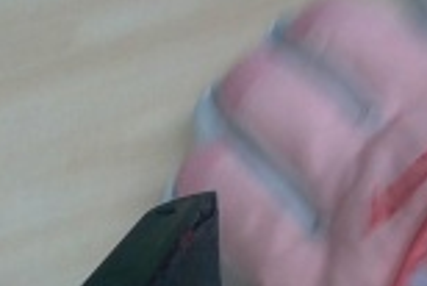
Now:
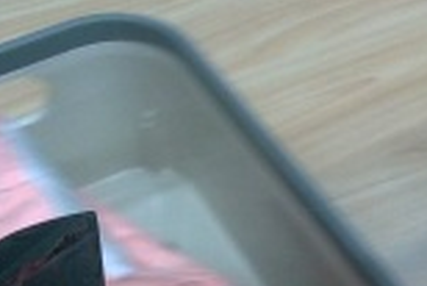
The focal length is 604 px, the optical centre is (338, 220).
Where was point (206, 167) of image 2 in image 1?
out of view
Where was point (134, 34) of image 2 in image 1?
out of view
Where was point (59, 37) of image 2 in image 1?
out of view
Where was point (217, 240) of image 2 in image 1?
out of view
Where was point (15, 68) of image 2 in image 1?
out of view
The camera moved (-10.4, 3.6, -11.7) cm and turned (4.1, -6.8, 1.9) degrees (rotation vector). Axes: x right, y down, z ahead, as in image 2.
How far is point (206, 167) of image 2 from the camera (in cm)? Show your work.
Same point in image 1: out of view, so can't triangulate
Depth by eye ≈ 28.6 cm
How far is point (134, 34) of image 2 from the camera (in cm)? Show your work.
Same point in image 1: out of view, so can't triangulate
Depth by eye ≈ 25.3 cm
